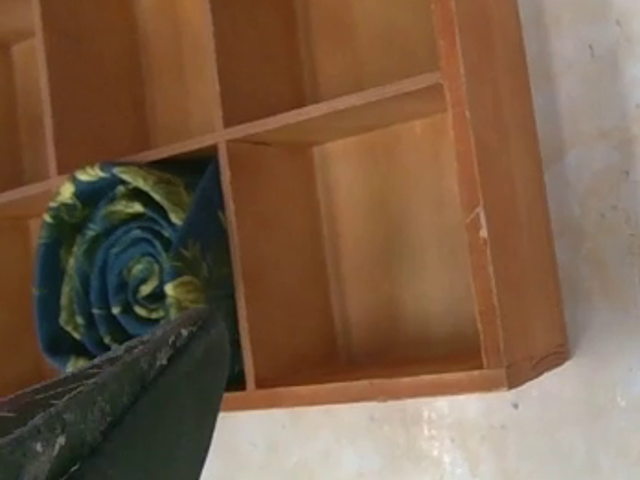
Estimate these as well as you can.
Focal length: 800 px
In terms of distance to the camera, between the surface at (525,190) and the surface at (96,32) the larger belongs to the surface at (96,32).
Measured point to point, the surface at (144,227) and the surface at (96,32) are 97 mm apart.
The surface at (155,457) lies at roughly 123 mm from the camera.
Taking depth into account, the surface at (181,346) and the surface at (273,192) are 153 mm apart.
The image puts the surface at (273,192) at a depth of 281 mm.
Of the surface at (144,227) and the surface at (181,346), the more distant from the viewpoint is the surface at (144,227).
